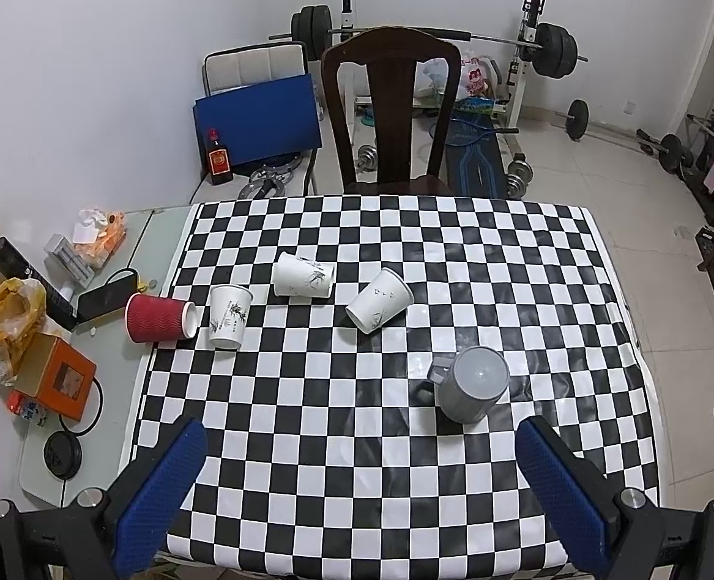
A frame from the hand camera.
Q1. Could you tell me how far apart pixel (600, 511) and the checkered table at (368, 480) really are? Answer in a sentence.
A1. I get 42.8 cm.

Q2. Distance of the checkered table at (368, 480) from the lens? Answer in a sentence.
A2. The camera is 43.9 cm from the checkered table at (368, 480).

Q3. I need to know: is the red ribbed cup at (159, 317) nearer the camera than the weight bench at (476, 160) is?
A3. Yes.

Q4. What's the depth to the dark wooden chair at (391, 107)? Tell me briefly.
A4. Roughly 101.5 cm from the viewpoint.

